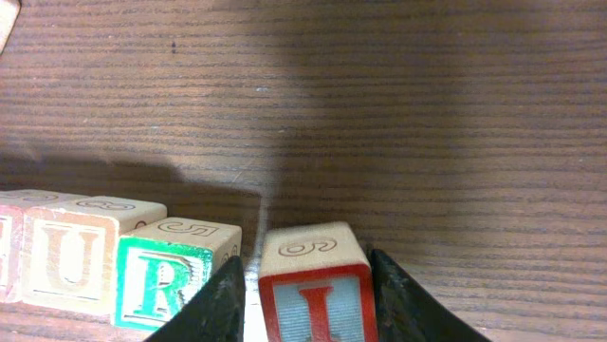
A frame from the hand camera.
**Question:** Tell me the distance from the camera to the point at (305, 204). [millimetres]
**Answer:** 116 millimeters

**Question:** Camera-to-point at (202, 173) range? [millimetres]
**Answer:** 119 millimeters

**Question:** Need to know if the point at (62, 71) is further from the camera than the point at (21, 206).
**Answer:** yes

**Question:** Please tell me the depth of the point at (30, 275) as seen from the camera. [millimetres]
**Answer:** 94 millimeters

